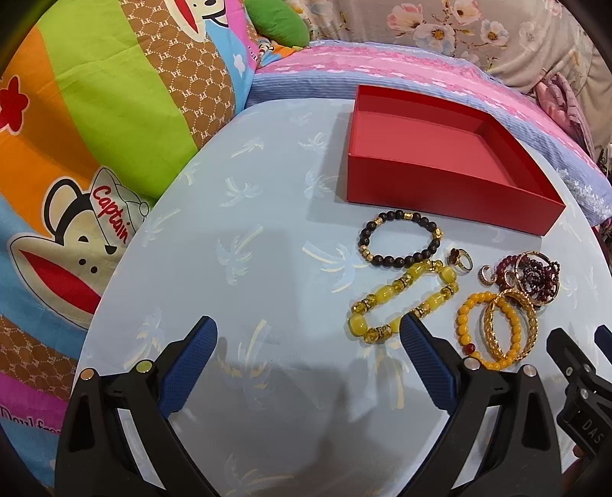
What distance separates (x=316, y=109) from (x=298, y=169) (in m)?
0.192

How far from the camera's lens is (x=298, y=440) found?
0.101 metres

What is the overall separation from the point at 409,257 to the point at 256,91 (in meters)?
0.498

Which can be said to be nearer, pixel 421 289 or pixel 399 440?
pixel 399 440

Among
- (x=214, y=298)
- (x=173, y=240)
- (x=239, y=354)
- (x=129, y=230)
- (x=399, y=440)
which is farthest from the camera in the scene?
(x=129, y=230)

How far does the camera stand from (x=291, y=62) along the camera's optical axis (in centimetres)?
50.5

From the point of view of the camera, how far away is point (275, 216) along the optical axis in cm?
20.3

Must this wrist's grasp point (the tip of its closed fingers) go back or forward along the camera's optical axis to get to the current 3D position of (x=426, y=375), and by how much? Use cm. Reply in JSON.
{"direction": "back", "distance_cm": 5.3}

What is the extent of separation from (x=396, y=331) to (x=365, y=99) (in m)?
0.346

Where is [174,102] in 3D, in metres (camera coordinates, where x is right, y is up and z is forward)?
(-0.184, 0.204, 0.244)

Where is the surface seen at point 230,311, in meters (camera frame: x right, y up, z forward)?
(-0.052, -0.044, 0.153)

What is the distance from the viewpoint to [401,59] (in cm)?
59.6

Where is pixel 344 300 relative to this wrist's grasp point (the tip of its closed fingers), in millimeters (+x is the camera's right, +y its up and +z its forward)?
(26, 0, 23)

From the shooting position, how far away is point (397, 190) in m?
0.181

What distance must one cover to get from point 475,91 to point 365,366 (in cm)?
73.9

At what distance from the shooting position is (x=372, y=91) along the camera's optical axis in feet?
0.995

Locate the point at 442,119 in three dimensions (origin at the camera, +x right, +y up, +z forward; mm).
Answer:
(229, 216, 303)

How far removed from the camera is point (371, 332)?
13.4 cm

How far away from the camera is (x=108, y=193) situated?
0.693 feet

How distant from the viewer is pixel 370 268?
6.57 inches

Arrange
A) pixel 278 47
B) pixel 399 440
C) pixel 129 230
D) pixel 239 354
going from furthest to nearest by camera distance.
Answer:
pixel 278 47 → pixel 129 230 → pixel 239 354 → pixel 399 440

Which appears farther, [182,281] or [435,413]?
[182,281]

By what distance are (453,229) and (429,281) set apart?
63 millimetres

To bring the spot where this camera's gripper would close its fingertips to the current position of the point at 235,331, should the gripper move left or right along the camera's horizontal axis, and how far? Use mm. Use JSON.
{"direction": "left", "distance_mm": 47}

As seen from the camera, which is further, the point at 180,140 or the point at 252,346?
the point at 180,140

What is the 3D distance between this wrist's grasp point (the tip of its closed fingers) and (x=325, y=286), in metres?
0.034

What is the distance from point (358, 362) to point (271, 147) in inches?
10.20
